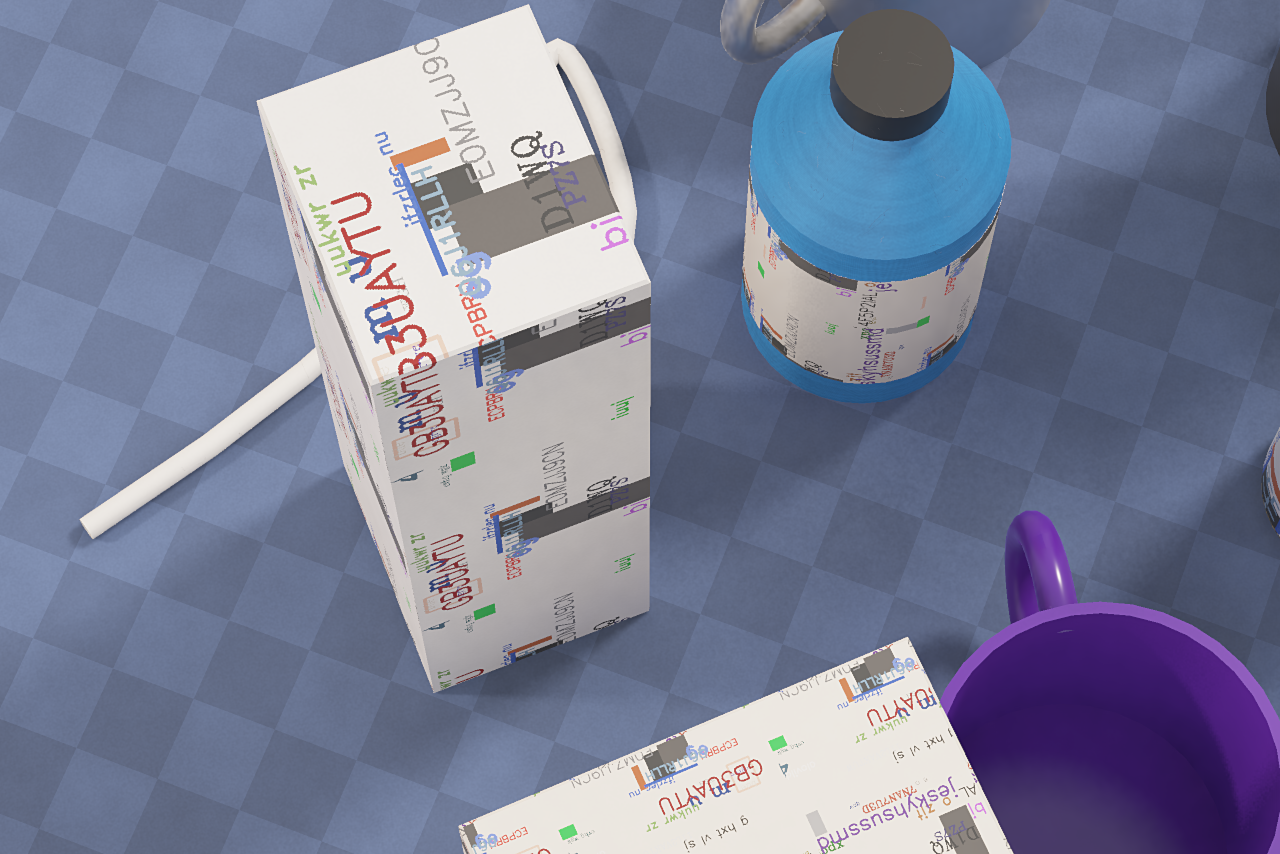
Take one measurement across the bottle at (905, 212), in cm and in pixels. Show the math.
Real size ≈ 6.5 cm
Edge pixels: (749, 178), (993, 232)
Size in pixels = √((993 - 749)² + (232 - 178)²) = 250 px
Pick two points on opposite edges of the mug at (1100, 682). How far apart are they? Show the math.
Real size ≈ 7.6 cm
Edge pixels: (950, 682), (1257, 682)
Size in pixels = 1257 - 950 = 307 px
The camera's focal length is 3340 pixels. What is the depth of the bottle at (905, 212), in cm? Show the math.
Distance = focal length · real size / size in pixels = 3340 · 6.5 / 250 = 86.8 cm
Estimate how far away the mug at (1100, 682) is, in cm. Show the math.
Distance = focal length · real size / size in pixels = 3340 · 7.6 / 307 = 82.7 cm
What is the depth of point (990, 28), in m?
0.957
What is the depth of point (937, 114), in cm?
82.4
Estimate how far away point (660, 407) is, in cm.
94.1
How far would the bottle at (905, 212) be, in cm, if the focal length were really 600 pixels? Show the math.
Distance = focal length · real size / size in pixels = 600 · 6.5 / 250 = 15.6 cm
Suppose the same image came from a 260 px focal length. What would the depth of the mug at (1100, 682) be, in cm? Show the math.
Distance = focal length · real size / size in pixels = 260 · 7.6 / 307 = 6.4 cm
